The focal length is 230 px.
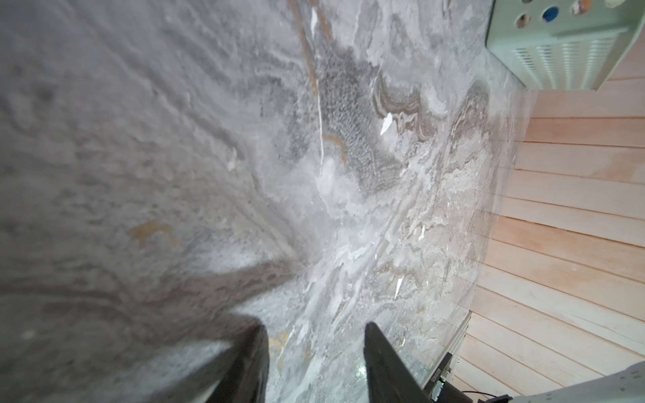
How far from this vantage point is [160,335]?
0.068 meters

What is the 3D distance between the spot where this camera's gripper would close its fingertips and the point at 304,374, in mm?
49

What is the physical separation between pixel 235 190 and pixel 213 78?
0.098ft

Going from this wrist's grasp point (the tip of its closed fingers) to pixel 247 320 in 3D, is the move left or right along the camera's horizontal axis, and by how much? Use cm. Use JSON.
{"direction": "left", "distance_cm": 2.6}

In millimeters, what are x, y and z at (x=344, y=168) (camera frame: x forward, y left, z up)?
(107, -13, 17)

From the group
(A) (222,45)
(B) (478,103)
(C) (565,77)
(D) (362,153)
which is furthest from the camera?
(C) (565,77)

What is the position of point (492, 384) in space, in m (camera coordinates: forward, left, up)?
(0.652, -0.513, -0.479)

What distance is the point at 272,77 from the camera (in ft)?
0.236

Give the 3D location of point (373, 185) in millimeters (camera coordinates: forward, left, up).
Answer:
(128, -32, 12)

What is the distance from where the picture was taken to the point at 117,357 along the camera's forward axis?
61mm

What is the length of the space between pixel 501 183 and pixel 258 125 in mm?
560

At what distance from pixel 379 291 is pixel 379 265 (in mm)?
23

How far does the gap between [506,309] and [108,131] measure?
2.814 feet

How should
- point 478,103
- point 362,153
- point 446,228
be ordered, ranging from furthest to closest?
point 446,228 > point 478,103 > point 362,153

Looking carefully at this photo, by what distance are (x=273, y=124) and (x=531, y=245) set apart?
77.3 cm

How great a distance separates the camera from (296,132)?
83mm

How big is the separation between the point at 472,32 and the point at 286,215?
0.657 feet

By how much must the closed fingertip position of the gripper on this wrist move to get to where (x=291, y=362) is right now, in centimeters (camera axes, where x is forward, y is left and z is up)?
(2.1, 1.2, -2.3)

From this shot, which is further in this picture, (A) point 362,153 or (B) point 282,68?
(A) point 362,153

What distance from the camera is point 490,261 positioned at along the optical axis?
0.641 metres

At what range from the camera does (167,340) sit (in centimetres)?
6.9

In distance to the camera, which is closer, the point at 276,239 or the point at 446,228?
the point at 276,239

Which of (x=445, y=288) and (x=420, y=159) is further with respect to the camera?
(x=445, y=288)

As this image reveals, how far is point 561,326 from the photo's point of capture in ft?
1.811

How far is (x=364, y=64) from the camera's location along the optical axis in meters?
0.099

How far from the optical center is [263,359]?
8.4 cm

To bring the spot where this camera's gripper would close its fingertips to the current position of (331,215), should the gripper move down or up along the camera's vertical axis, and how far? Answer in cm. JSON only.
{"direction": "up", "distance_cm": 4.7}
